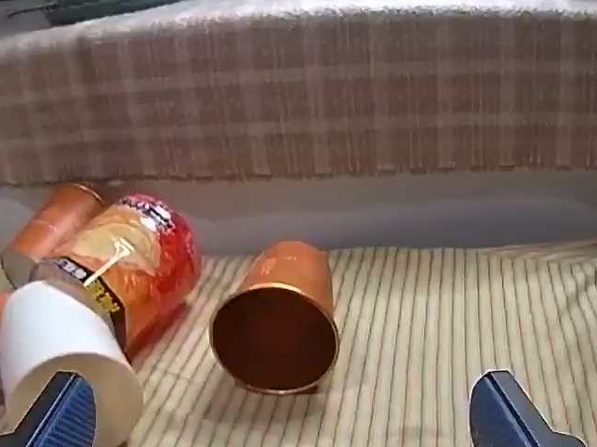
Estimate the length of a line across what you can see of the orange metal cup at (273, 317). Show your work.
Real size ≈ 7.0 cm
Edges: (213, 317), (334, 317)
Size in pixels = 334 − 213 = 121 px
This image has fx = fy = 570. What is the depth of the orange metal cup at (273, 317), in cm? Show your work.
Distance from the camera = focal length × real size / size in pixels = 570 × 7.0 / 121 = 33.0 cm
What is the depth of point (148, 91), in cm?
43.2
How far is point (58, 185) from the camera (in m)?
0.488
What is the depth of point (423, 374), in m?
0.324
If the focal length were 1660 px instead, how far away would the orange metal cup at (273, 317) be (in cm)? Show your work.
Distance from the camera = focal length × real size / size in pixels = 1660 × 7.0 / 121 = 96.0 cm
